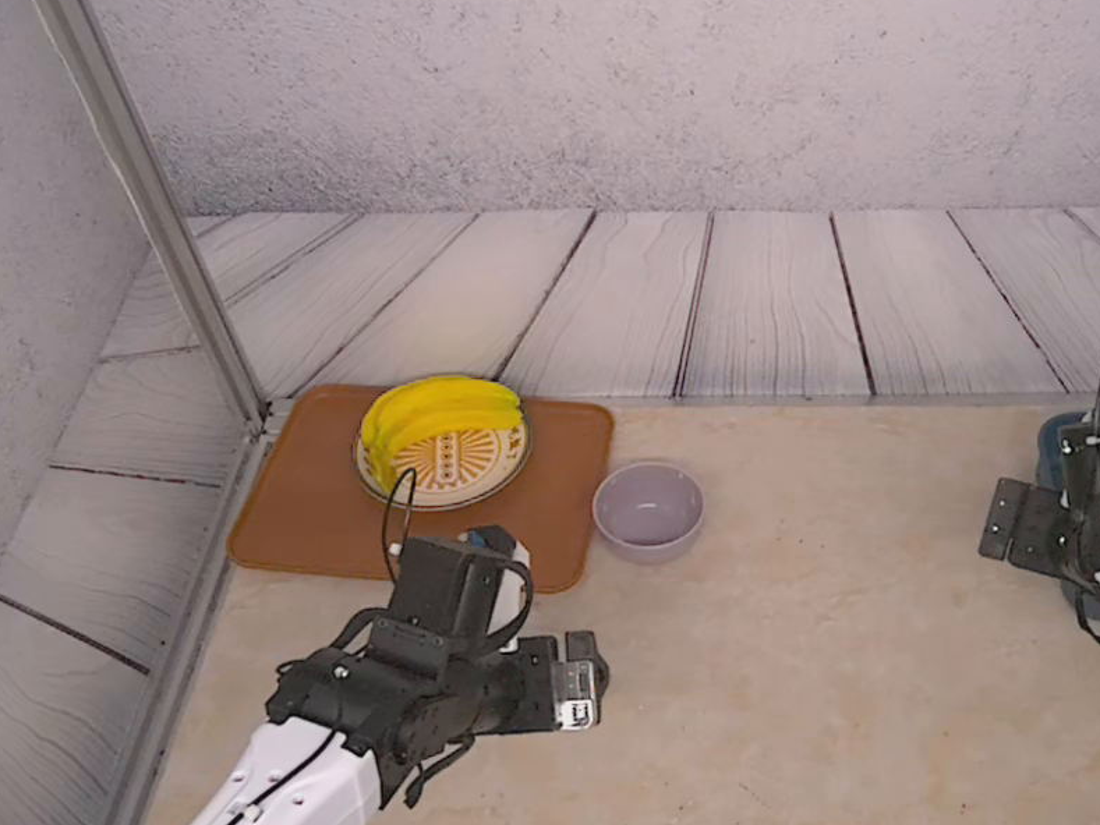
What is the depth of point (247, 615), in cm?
106.2
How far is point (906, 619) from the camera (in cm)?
104.7
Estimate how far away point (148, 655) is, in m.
1.055
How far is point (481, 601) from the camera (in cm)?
64.8
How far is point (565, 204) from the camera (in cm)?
106.8
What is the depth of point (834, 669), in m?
1.012
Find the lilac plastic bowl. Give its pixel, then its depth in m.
(644, 512), 1.090 m
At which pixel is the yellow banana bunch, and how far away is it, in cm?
(398, 414), 115.1 cm
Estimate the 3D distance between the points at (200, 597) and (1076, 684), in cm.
89.5
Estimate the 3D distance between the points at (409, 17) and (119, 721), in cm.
70.3
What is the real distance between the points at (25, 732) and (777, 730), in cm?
63.3
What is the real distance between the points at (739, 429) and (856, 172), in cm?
32.1
